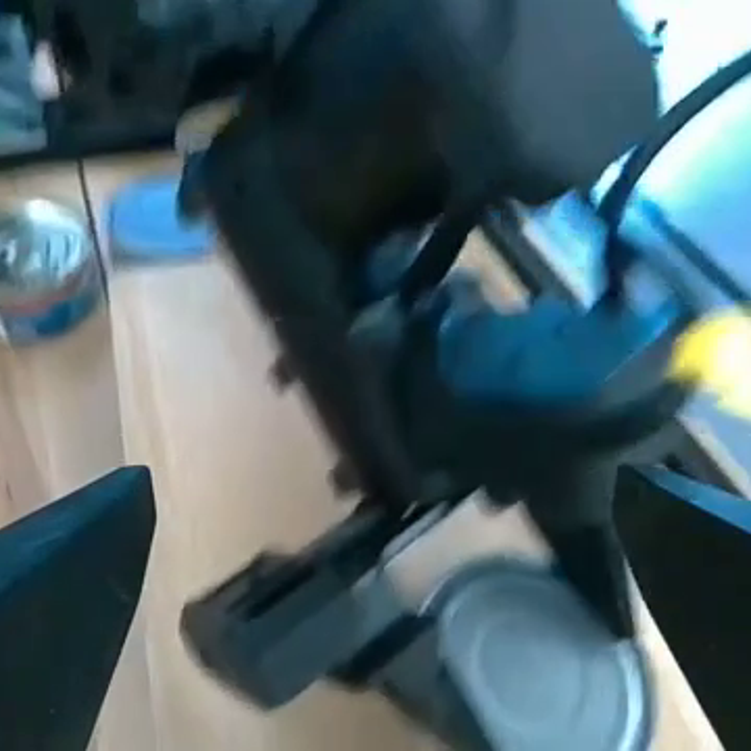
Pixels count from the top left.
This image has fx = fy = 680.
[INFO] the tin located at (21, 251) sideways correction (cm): left 19
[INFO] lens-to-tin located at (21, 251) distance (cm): 40
